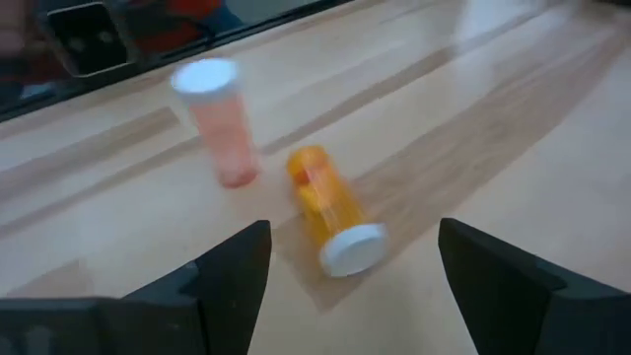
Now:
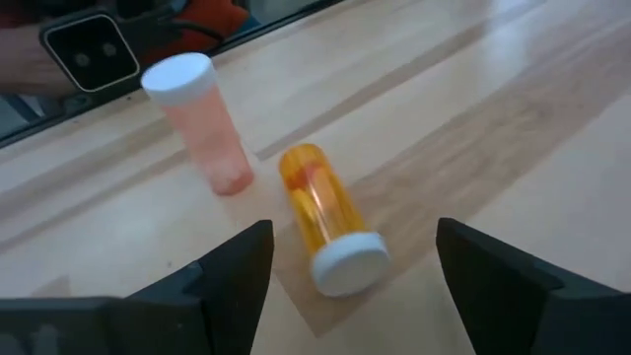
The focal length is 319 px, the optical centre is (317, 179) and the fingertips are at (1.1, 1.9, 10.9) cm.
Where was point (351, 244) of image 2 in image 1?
[354, 234]
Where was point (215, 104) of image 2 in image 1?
[238, 107]
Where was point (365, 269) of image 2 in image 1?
[367, 254]
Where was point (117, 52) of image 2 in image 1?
[113, 40]
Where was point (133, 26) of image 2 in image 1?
[126, 14]
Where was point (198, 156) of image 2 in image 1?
[212, 152]
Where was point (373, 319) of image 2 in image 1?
[373, 297]
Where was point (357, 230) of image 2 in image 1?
[360, 223]
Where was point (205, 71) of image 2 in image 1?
[234, 78]
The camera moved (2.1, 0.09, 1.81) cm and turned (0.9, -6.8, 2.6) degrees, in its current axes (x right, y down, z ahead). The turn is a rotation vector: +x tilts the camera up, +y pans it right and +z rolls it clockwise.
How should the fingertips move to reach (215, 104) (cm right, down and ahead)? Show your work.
Match in image 1: (238, 107)
Lens distortion: small
Corrected for the turn = (238, 107) rotated by (-0.9, 6.8, -2.6) degrees = (274, 117)
Parallax in x = 274 − 215 = 59 px
Pixels from centre = 274 − 317 = -43 px
Depth = (focal length × move right − pixels from centre × move ahead) ÷ parallax = (319 × 2.1 − (-43) × 1.81) ÷ 59 = (669.9 − (-77.83)) ÷ 59 = 747.73 ÷ 59 = 12.7 cm
Right of the camera = (x − centre x) × depth ÷ focal length = (215 − 317) × 12.7 ÷ 319 = -4.1 cm
Down from the camera = (y − centre y) × depth ÷ focal length = (104 − 179) × 12.7 ÷ 319 = -3.0 cm
From the fingertips = (right, down, depth) − fingertips = (-4.1, -3.0, 12.7) − (1.1, 1.9, 10.9) = (-5.2, -4.9, 1.8) cm
Between the fingers? no
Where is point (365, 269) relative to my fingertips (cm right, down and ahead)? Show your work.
Match in image 1: (367, 254)
Lens distortion: small
Corrected for the turn = (367, 254) rotated by (-0.9, 6.8, -2.6) degrees = (411, 258)
Parallax in x = 411 − 365 = 46 px
Pixels from centre = 411 − 317 = 94 px
Depth = (focal length × move right − pixels from centre × move ahead) ÷ parallax = (319 × 2.1 − 94 × 1.81) ÷ 46 = (669.9 − 170.14) ÷ 46 = 499.76 ÷ 46 = 10.9 cm
Right of the camera = (x − centre x) × depth ÷ focal length = (365 − 317) × 10.9 ÷ 319 = 1.6 cm
Down from the camera = (y − centre y) × depth ÷ focal length = (269 − 179) × 10.9 ÷ 319 = 3.1 cm
From the fingertips = (right, down, depth) − fingertips = (1.6, 3.1, 10.9) − (1.1, 1.9, 10.9) = (0.5, 1.2, 0.0) cm
Between the fingers? maybe
